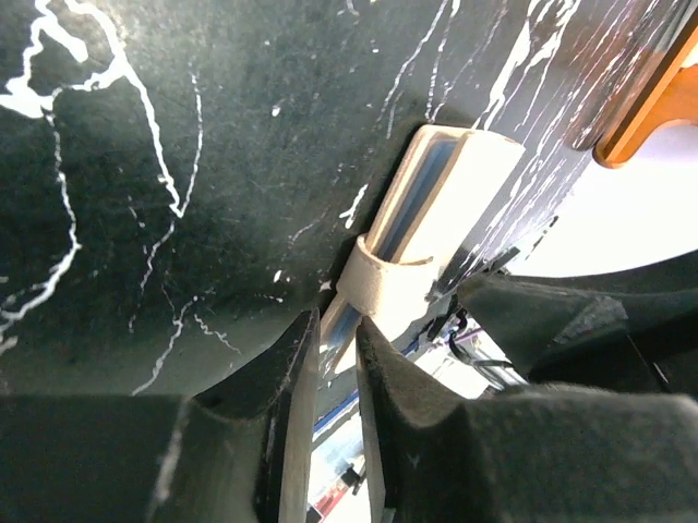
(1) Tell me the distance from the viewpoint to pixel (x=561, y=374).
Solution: 20.3 cm
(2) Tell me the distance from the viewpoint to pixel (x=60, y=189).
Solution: 5.9 cm
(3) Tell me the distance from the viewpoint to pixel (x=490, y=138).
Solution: 13.6 cm
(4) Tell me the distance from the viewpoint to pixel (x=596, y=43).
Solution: 22.5 cm
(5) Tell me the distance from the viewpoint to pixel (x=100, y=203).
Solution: 6.5 cm
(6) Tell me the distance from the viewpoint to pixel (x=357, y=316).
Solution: 17.4 cm
